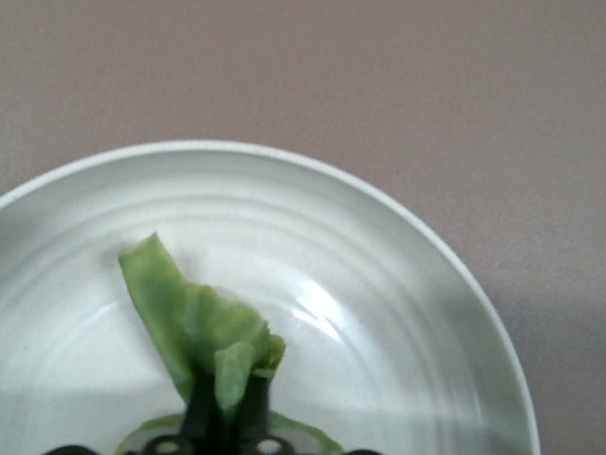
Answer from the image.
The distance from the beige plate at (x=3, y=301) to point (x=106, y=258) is 3.2 centimeters.
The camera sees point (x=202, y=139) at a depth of 17.2 centimeters.
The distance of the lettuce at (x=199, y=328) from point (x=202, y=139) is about 6.2 centimeters.
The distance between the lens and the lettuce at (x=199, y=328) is 15.3 centimeters.
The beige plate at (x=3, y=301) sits 14.6 centimeters from the camera.
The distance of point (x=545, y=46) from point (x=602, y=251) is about 7.7 centimeters.
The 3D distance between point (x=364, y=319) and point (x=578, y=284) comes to 8.4 centimeters.
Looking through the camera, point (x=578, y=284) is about 19.5 centimeters away.
